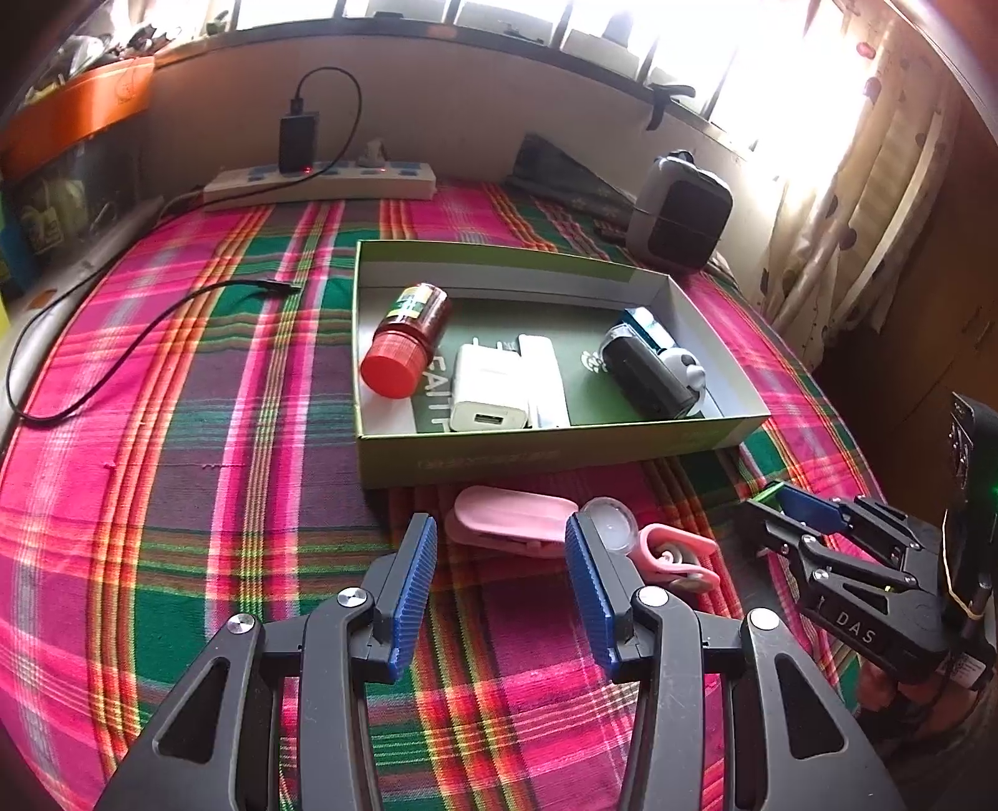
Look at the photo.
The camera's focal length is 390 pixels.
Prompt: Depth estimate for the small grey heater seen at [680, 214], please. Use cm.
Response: Looks like 33.7 cm.

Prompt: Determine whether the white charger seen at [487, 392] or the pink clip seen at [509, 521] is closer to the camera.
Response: The pink clip, by the look of it.

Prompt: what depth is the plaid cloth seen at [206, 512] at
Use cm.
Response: That's 11.9 cm.

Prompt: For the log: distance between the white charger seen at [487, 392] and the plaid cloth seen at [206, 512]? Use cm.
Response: roughly 13.1 cm

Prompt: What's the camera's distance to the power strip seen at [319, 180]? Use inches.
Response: 11.7 in.

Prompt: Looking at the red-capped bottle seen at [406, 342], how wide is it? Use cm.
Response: 2.8 cm or so.

